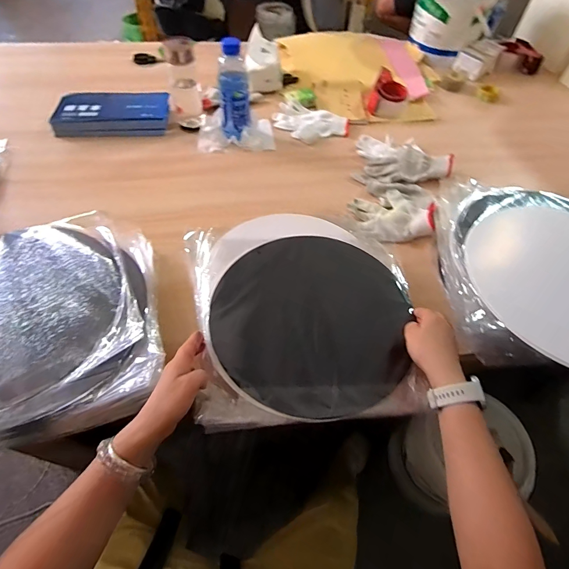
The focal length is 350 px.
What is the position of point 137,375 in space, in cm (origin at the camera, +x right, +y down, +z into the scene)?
(-19.0, 11.8, 45.0)

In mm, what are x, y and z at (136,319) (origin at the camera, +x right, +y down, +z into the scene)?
(-206, 48, 484)

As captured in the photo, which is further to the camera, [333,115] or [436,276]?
[333,115]

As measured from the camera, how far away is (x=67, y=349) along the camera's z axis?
0.45 meters

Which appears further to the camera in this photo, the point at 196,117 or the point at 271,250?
the point at 196,117

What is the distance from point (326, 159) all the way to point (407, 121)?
11.91 inches

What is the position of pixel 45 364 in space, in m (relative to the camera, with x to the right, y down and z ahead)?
(-0.300, 0.100, 0.438)

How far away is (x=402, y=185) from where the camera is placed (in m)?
0.76

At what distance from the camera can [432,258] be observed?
0.66 metres

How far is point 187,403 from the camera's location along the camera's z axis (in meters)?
0.39

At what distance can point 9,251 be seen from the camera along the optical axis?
54.1 cm

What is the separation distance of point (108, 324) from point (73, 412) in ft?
0.38

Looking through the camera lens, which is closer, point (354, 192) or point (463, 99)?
point (354, 192)

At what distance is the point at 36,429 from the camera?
1.377 ft

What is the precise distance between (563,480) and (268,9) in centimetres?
281.3

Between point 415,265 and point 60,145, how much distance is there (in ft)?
2.73

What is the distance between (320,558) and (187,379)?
0.45 metres

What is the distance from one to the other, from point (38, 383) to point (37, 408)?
0.03 meters

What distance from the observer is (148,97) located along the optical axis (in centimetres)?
89.6

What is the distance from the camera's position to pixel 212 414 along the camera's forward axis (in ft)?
1.45

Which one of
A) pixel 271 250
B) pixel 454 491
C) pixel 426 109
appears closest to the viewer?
pixel 454 491

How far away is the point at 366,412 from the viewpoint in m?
0.45

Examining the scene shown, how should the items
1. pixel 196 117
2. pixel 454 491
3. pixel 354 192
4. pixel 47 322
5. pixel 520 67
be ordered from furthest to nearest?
pixel 520 67 → pixel 196 117 → pixel 354 192 → pixel 47 322 → pixel 454 491
